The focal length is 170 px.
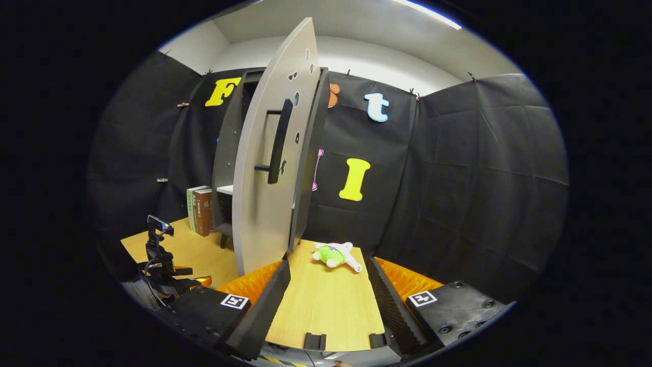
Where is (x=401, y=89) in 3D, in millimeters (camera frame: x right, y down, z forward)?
(620, -914, 1025)

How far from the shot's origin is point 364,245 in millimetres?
1214

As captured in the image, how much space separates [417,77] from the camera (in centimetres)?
111.2

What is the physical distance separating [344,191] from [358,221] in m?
0.280

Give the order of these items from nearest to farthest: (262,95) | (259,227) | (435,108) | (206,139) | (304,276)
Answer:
(262,95)
(259,227)
(304,276)
(435,108)
(206,139)

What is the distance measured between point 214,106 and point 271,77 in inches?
46.89

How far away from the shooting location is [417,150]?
0.989 metres

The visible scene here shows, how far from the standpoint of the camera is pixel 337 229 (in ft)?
3.772

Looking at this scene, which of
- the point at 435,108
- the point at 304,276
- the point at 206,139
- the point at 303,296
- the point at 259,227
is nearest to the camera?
the point at 259,227

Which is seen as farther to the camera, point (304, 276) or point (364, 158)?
point (364, 158)

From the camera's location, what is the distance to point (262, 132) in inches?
9.05

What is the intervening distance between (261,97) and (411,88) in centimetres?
146.3

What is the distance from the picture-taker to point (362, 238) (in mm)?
1196

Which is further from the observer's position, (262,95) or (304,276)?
(304,276)

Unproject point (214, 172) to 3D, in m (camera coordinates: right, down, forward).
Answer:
(-0.473, -0.070, 0.569)

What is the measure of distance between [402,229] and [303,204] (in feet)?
2.506

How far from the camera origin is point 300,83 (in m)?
0.339

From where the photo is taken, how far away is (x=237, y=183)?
0.652 ft

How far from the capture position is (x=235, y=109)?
56.8 cm

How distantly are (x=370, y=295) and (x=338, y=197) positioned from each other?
732mm

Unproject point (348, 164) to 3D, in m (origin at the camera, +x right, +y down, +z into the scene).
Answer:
(0.148, -0.167, 1.060)

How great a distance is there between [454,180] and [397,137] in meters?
0.556

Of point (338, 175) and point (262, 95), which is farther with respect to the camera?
point (338, 175)
